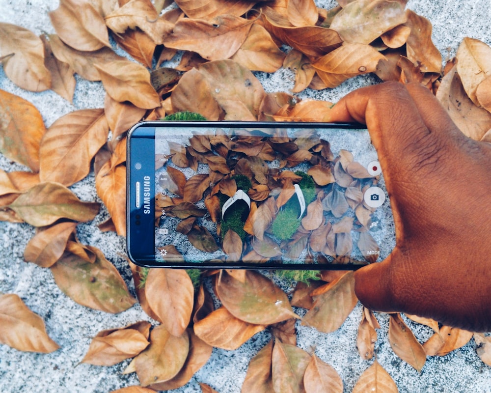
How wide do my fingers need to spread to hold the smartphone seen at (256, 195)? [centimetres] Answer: 7 centimeters
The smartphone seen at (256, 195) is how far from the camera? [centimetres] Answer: 26 centimeters
